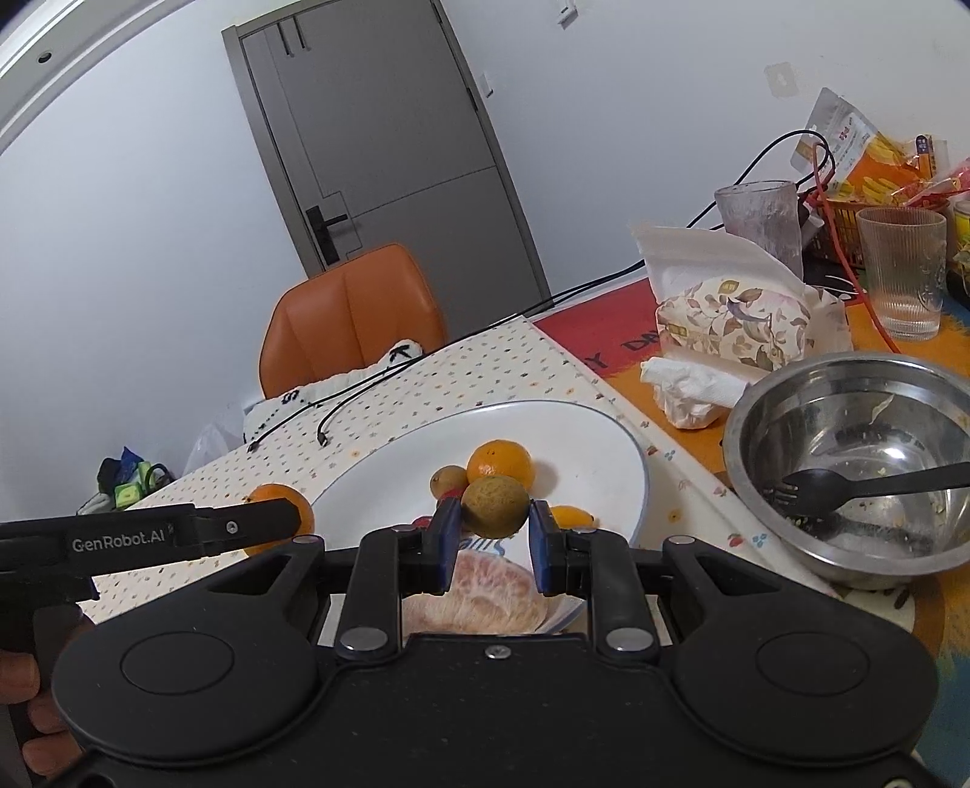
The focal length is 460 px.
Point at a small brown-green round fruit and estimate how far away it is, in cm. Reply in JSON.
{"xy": [493, 502], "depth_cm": 13.4}
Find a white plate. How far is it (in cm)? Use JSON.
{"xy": [591, 466], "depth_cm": 24.5}
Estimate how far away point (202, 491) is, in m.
0.475
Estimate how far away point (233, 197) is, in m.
1.400
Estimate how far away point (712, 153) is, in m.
0.677
